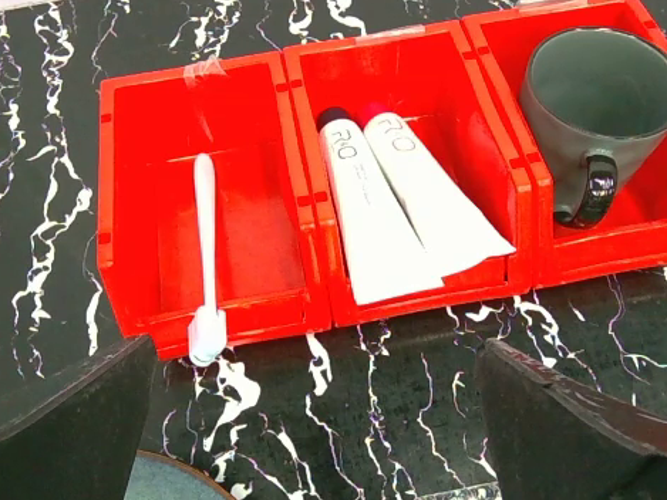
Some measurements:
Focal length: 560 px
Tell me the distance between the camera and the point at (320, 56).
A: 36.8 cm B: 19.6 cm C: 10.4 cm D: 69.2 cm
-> A
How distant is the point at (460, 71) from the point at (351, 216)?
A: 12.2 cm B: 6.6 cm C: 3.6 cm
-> A
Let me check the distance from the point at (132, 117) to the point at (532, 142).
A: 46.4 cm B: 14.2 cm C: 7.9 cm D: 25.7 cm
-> D
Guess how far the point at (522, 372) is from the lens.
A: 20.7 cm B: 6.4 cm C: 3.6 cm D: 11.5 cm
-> D
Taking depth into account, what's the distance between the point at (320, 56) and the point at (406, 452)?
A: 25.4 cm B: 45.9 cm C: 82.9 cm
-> A
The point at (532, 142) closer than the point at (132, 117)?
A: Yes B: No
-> A
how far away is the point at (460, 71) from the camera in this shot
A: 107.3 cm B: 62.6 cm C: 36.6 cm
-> C
